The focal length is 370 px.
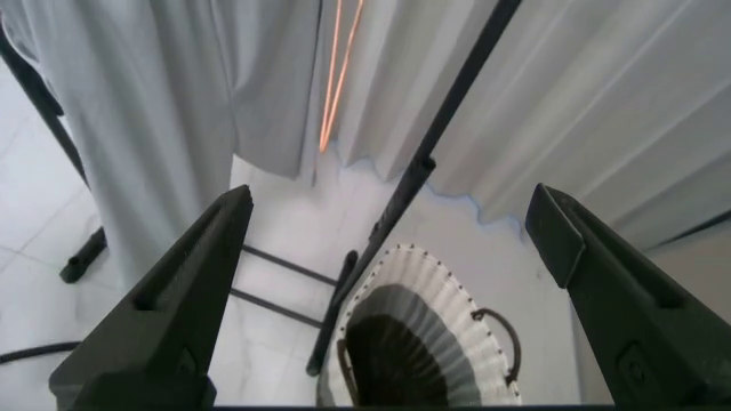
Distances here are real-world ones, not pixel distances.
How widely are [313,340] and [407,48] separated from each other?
906 millimetres

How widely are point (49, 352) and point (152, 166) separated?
785mm

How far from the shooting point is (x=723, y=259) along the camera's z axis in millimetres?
1047

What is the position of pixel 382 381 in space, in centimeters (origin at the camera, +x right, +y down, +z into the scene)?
(5.3, 52.7, 107.5)

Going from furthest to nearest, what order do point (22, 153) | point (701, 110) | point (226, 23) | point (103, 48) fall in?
1. point (22, 153)
2. point (701, 110)
3. point (226, 23)
4. point (103, 48)

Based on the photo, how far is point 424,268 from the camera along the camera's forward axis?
0.87m

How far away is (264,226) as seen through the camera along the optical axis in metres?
1.26

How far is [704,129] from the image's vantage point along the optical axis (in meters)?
0.99

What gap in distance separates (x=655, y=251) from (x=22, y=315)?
76.61 inches

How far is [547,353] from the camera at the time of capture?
4.321 feet

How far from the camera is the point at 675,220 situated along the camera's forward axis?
129.3 cm

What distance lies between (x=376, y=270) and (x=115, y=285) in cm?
79.6

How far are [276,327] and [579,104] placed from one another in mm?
1084

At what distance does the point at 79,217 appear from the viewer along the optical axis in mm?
1130

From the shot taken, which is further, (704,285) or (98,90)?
(704,285)

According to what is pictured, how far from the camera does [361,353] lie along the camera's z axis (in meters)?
1.06

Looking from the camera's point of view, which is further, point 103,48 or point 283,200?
point 283,200

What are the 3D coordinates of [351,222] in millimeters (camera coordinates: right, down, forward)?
(-46, 71, 1363)

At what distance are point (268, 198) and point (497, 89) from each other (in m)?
0.84

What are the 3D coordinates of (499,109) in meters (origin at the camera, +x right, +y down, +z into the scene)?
(0.417, -0.287, 1.131)

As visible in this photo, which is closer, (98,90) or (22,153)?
(98,90)

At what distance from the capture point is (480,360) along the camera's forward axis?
2.726 feet

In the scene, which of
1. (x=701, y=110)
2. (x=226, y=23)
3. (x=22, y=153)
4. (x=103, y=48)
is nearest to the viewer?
(x=103, y=48)
